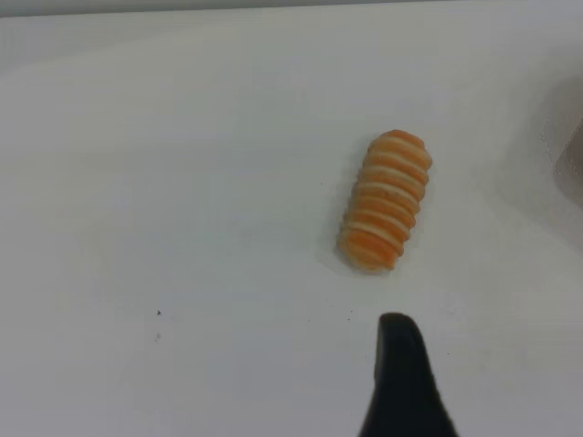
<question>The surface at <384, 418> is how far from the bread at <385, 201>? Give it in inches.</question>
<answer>16.7 inches.</answer>
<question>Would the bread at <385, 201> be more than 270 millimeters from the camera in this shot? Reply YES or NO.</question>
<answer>YES.</answer>
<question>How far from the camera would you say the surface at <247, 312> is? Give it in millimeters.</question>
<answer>490 millimeters.</answer>
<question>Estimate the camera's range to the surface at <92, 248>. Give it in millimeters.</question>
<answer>512 millimeters.</answer>
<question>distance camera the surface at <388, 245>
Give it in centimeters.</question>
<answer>48.9 centimeters.</answer>
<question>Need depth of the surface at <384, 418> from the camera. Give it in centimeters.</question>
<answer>8.6 centimeters.</answer>
